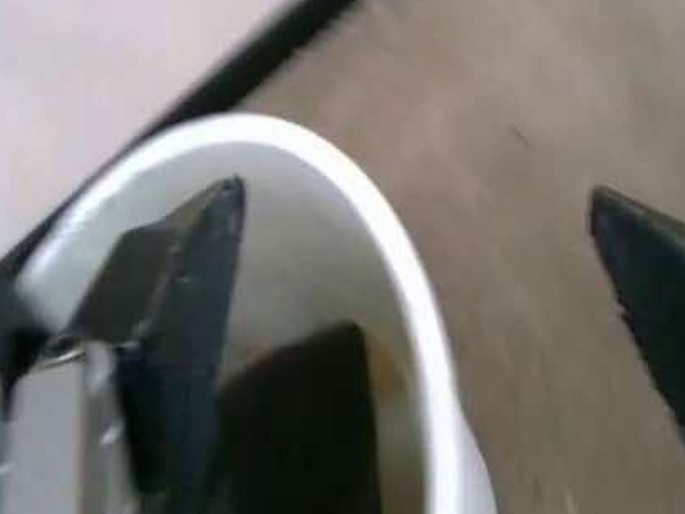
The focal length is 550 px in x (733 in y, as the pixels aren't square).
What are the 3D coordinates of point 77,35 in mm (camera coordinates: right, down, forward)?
(-263, -165, 531)

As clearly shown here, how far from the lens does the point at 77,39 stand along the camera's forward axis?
0.53m

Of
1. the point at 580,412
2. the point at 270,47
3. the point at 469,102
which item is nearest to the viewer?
the point at 580,412

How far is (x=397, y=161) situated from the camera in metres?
0.54

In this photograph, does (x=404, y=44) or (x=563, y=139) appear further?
(x=404, y=44)

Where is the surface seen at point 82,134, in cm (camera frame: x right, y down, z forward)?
(-29.1, -10.3, 60.6)

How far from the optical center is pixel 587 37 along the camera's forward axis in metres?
0.49

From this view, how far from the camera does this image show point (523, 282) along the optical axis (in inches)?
17.45

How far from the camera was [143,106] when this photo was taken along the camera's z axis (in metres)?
0.61

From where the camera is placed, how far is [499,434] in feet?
1.36

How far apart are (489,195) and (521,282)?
7.0 centimetres

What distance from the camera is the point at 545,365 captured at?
0.42 metres

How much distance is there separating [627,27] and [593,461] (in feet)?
0.94

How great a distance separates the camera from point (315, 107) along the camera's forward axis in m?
0.61

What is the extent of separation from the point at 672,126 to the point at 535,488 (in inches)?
9.57

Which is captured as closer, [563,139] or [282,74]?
[563,139]

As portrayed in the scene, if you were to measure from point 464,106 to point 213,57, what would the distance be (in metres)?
0.29

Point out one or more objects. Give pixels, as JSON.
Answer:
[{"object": "garbage bag", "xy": [305, 446]}]
